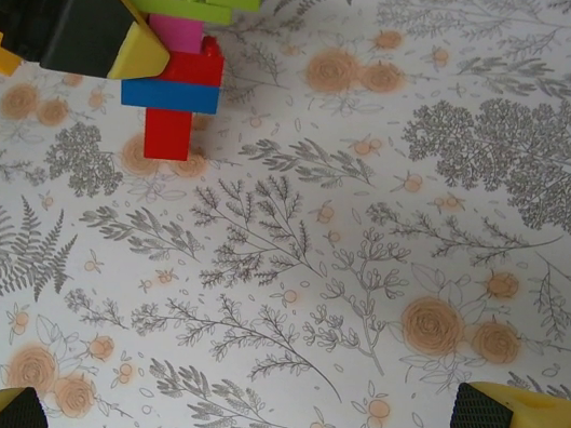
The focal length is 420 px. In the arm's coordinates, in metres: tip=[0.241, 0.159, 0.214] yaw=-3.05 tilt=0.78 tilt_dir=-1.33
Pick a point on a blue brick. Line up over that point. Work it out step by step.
Blue brick: pixel (148, 93)
Spot straight below the gripper: (291, 395)
Gap right in the picture ≈ -0.076 m
Gap up in the picture ≈ 0.185 m
Picture right, in the arm's axes = (cos(yaw), sin(yaw)) = (cos(-3.05), sin(-3.05)) = (-0.996, -0.091)
Picture up, in the arm's axes = (-sin(yaw), cos(yaw)) = (0.091, -0.996)
Move = gap right × picture right + gap up × picture up = -0.076 × (-0.996, -0.091) + 0.185 × (0.091, -0.996) = (0.093, -0.177) m
Goal = tip + move = (0.241, 0.159) + (0.093, -0.177) = (0.334, -0.018) m
Length of the move = √(0.093² + (-0.177)²) = 0.200 m
Lined up before moving (within 0.02 m)? 0.200 ≥ 0.02, so no
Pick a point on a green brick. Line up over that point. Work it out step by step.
Green brick: pixel (150, 4)
Spot straight below the gripper: (291, 395)
Gap right in the picture ≈ -0.062 m
Gap up in the picture ≈ 0.212 m
Picture right, in the arm's axes = (cos(yaw), sin(yaw)) = (cos(-3.05), sin(-3.05)) = (-0.996, -0.091)
Picture up, in the arm's axes = (-sin(yaw), cos(yaw)) = (0.091, -0.996)
Move = gap right × picture right + gap up × picture up = -0.062 × (-0.996, -0.091) + 0.212 × (0.091, -0.996) = (0.081, -0.206) m
Goal = tip + move = (0.241, 0.159) + (0.081, -0.206) = (0.322, -0.047) m
Length of the move = √(0.081² + (-0.206)²) = 0.221 m
Lined up before moving (within 0.02 m)? 0.221 ≥ 0.02, so no
